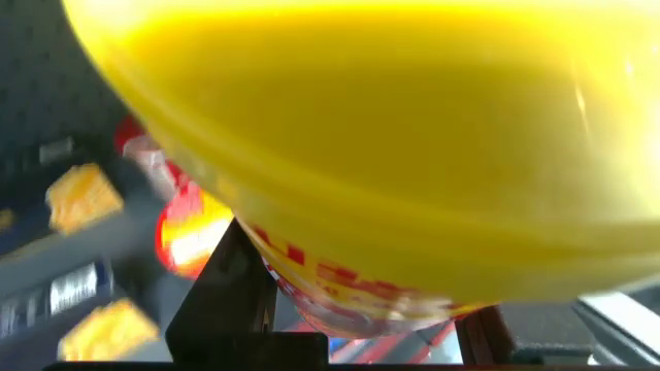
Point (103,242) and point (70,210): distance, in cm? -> 4.8 cm.
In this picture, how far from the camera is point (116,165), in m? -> 0.408 m.
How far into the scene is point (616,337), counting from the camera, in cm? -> 41.4 cm.
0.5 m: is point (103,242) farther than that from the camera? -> No.
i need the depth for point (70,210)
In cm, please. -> 37.0 cm.
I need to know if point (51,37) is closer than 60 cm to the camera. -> Yes.
